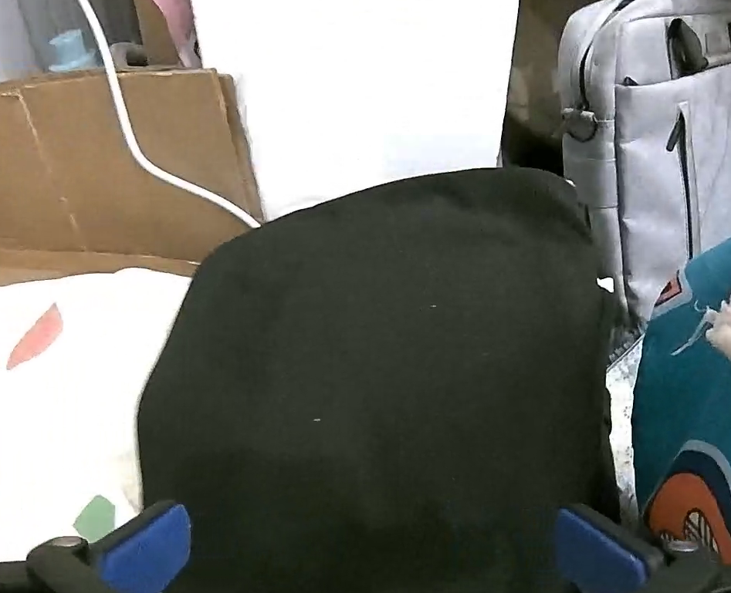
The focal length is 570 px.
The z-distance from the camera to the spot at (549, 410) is 31 cm.
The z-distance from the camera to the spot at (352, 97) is 42 cm.
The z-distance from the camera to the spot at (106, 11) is 69 cm.
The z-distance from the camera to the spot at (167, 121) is 44 cm.
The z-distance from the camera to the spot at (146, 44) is 73 cm.
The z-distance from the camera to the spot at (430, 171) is 46 cm.
